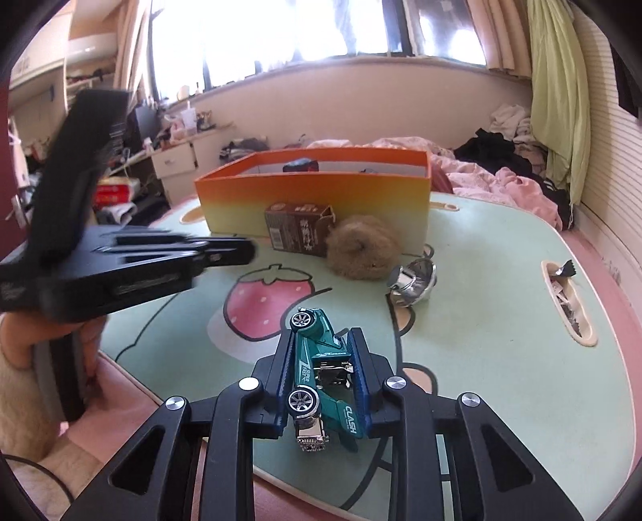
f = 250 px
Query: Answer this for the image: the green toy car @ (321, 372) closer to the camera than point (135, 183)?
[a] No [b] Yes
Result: b
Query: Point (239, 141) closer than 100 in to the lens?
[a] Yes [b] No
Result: a
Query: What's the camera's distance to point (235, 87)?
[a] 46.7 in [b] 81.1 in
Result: a
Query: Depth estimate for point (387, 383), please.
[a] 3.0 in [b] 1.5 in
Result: a
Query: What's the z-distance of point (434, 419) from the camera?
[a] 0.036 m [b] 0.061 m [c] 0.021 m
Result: b
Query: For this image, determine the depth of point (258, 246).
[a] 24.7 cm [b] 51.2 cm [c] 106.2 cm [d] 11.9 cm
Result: a
